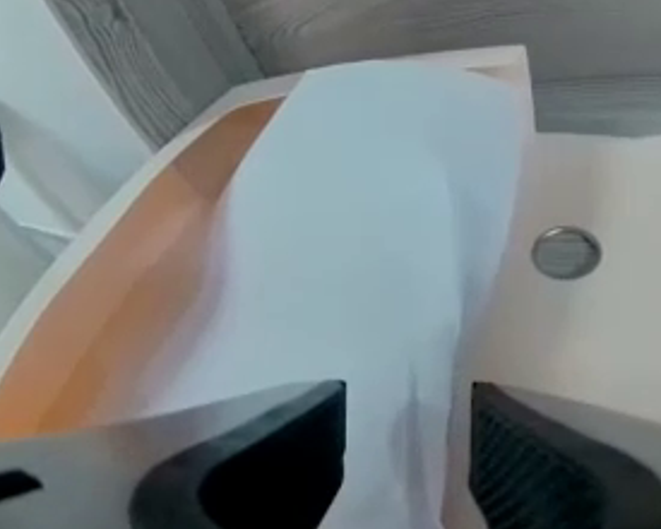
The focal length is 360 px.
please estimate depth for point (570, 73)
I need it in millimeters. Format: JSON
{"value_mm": 192}

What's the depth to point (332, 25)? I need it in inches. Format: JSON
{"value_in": 9.9}

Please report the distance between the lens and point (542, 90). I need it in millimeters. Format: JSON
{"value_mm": 209}

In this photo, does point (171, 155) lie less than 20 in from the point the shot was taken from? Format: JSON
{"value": true}

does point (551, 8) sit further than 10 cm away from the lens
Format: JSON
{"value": true}

